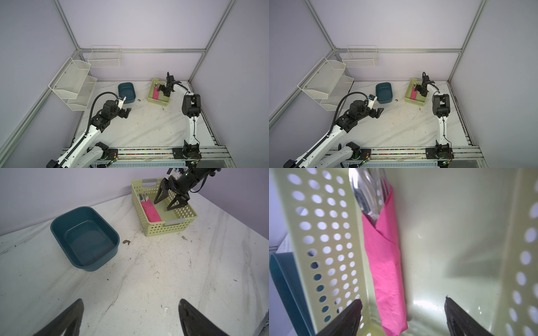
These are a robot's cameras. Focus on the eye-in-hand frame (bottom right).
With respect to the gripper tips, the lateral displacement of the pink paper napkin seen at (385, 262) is 19 millimeters left.
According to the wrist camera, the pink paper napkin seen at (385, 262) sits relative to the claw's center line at 21 millimeters up.
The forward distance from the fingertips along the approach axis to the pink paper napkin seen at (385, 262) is 36 millimeters.
